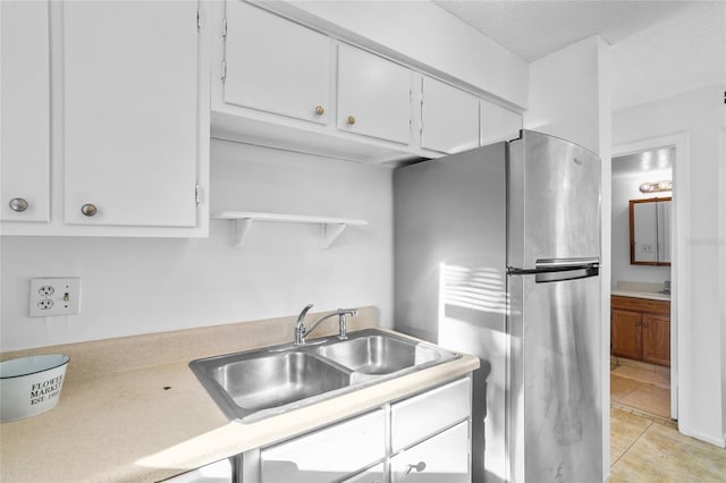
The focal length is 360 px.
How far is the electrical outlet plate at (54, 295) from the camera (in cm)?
117.3
